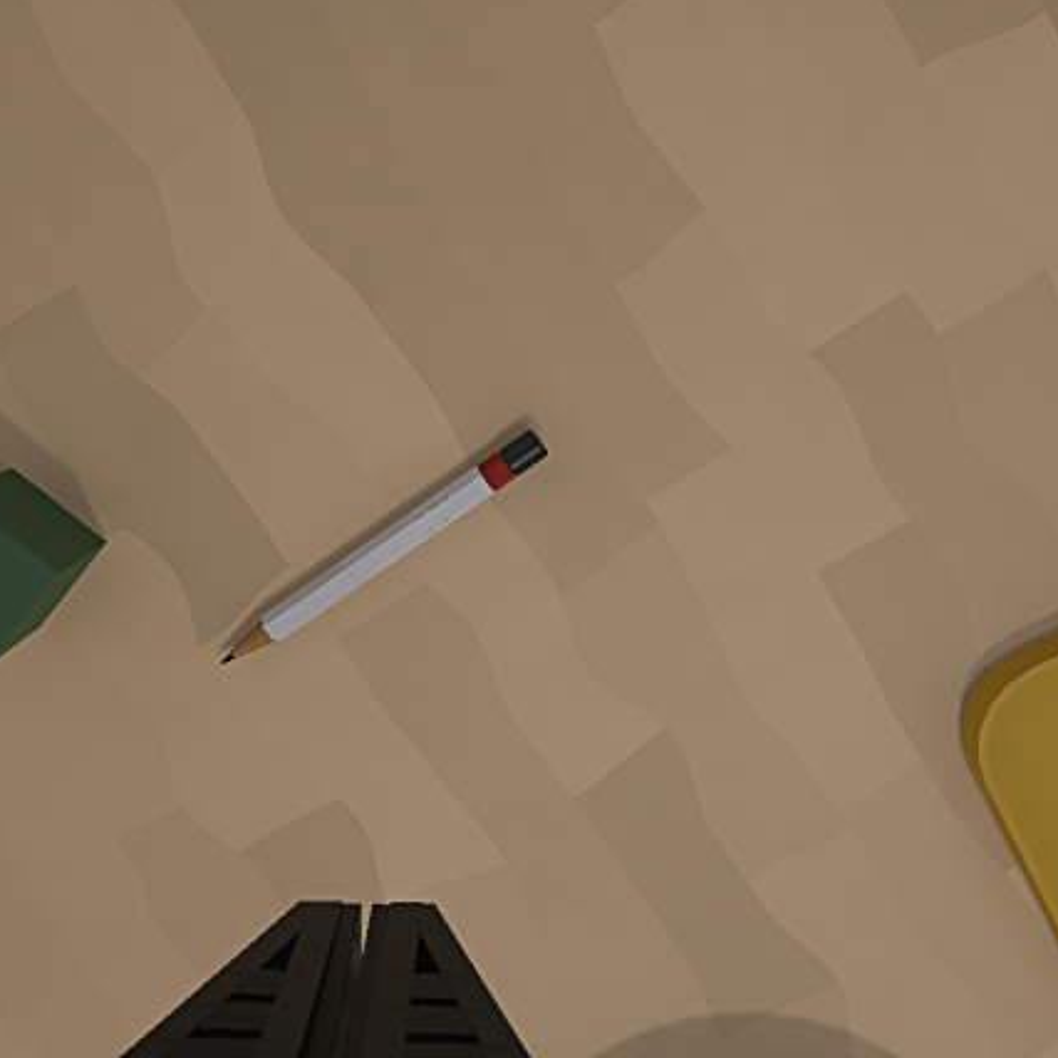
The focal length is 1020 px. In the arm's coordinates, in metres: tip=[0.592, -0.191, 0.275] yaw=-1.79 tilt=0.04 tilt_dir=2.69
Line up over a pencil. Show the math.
Pencil: at (392, 543)
Spot straight below the gripper: (461, 463)
Offset right in the picture ≈ -0.022 m
Offset up in the picture ≈ -0.025 m
Picture right, in the arm's axes = (cos(yaw), sin(yaw)) = (cos(-1.79), sin(-1.79)) = (-0.217, -0.976)
Picture up, in the arm's axes = (-sin(yaw), cos(yaw)) = (0.976, -0.217)
Move = offset right × picture right + offset up × picture up = -0.022 × (-0.217, -0.976) + (-0.025) × (0.976, -0.217) = (-0.020, 0.027) m
Target = tip + move = (0.592, -0.191) + (-0.020, 0.027) = (0.572, -0.164) m
Distance to move = √((-0.020)² + 0.027²) = 0.034 m
Lined up to begin with (within 0.02 m)? 0.034 ≥ 0.02, so no
